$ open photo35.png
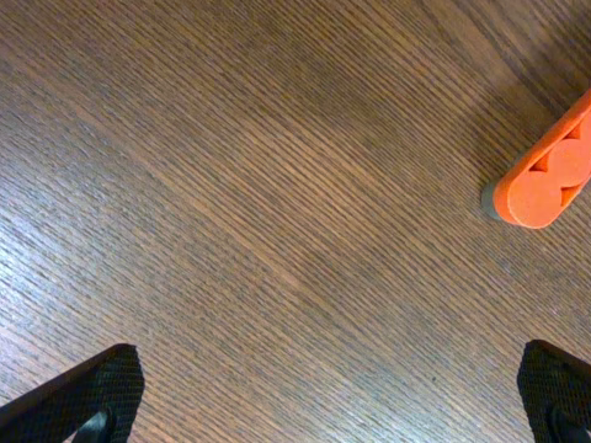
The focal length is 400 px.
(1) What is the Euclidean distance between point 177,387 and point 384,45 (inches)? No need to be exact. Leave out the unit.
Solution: 6
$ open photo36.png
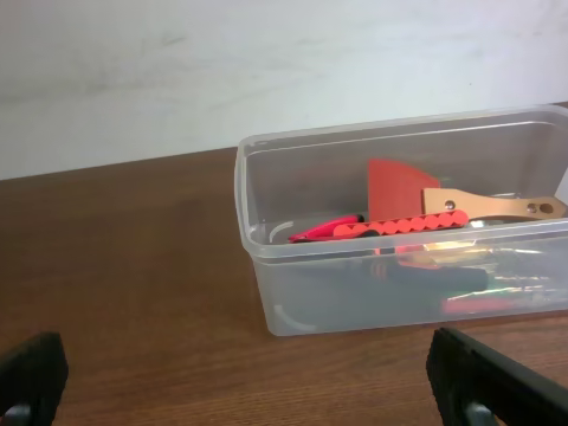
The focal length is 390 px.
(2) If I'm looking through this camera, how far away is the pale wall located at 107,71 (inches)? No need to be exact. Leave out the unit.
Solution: 21
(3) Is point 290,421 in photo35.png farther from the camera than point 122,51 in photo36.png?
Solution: No.
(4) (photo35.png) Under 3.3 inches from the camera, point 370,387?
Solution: No.
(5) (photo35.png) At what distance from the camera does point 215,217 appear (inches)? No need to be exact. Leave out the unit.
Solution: 6
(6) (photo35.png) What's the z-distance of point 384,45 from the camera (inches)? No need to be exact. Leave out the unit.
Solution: 5
